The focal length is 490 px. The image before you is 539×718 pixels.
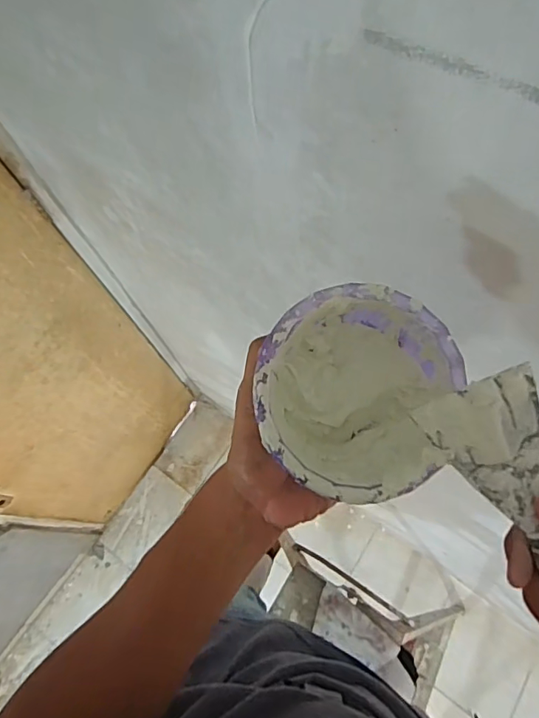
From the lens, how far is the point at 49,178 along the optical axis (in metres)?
1.01

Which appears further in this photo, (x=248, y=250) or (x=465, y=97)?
(x=248, y=250)

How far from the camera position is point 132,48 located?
0.43 metres

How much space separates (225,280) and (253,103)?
46.0 cm

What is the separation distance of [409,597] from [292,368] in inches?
94.51

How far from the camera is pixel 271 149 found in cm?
42.2

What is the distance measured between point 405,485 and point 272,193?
321 millimetres

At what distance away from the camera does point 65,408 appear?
5.442ft

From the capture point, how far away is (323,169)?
15.75 inches

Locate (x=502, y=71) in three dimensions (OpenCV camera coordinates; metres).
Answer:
(0.124, -0.154, 0.236)

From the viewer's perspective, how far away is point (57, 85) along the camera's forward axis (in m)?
0.61

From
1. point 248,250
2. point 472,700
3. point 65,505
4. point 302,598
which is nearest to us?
point 248,250

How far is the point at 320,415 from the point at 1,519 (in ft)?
5.59

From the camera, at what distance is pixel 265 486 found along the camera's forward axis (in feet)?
1.09

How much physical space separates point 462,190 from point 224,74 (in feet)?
0.70

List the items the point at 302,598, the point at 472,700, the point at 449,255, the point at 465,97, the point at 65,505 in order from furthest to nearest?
the point at 472,700
the point at 65,505
the point at 302,598
the point at 449,255
the point at 465,97

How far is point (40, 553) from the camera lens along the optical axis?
196.2 centimetres

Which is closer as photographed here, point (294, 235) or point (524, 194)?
point (524, 194)

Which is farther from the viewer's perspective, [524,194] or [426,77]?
[524,194]

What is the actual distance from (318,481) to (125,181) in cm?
60.6

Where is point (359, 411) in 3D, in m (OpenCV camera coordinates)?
(0.064, 0.035, 0.346)

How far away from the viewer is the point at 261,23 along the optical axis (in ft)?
1.01

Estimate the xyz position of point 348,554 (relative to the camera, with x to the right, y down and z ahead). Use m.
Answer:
(0.383, 0.913, 2.428)
